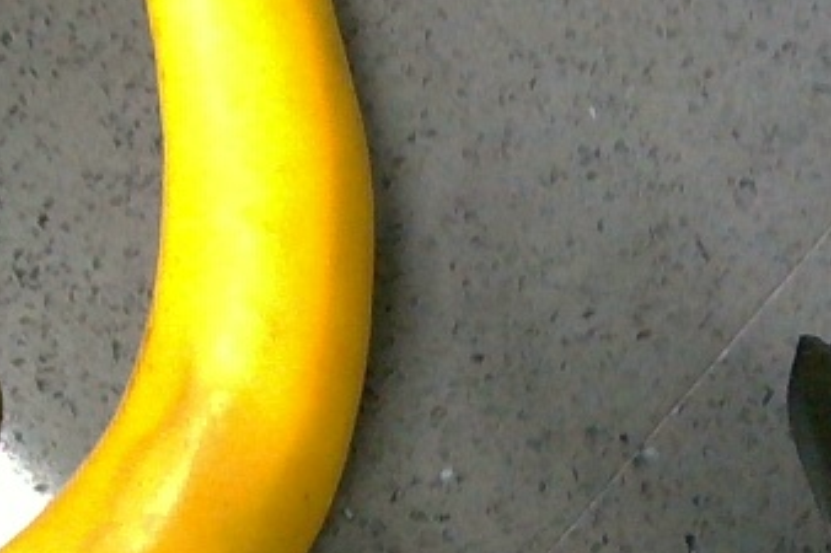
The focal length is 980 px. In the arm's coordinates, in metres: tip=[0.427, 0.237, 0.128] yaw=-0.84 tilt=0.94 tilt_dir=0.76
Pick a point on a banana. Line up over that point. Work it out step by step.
Banana: at (249, 288)
Going straight down, the gripper lands at: (344, 449)
Gap right in the picture ≈ -0.016 m
Gap up in the picture ≈ 0.024 m
Picture right, in the arm's axes = (cos(yaw), sin(yaw)) = (cos(-0.84), sin(-0.84)) = (0.667, -0.745)
Picture up, in the arm's axes = (-sin(yaw), cos(yaw)) = (0.745, 0.667)
Move = gap right × picture right + gap up × picture up = -0.016 × (0.667, -0.745) + 0.024 × (0.745, 0.667) = (0.007, 0.028) m
New position = tip + move = (0.427, 0.237) + (0.007, 0.028) = (0.434, 0.265) m
Distance to move = √(0.007² + 0.028²) = 0.029 m
Lined up already (within 0.02 m)? 0.029 ≥ 0.02, so no
